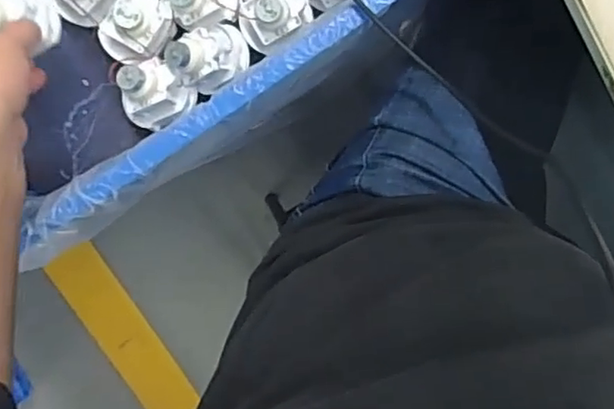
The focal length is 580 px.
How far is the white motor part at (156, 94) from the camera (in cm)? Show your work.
Edges: (123, 64), (166, 126)
True span ~ 7.1 cm
Span in pixels = sqrt((166 - 123)**2 + (126 - 64)**2) = 75 px
Distance = focal length * true span / span in pixels = 580 * 7.1 / 75 = 54.9 cm
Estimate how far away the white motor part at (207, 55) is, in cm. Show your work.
Edges: (175, 75), (240, 32)
True span ~ 7.5 cm
Span in pixels = sqrt((240 - 175)**2 + (75 - 32)**2) = 78 px
Distance = focal length * true span / span in pixels = 580 * 7.5 / 78 = 55.8 cm
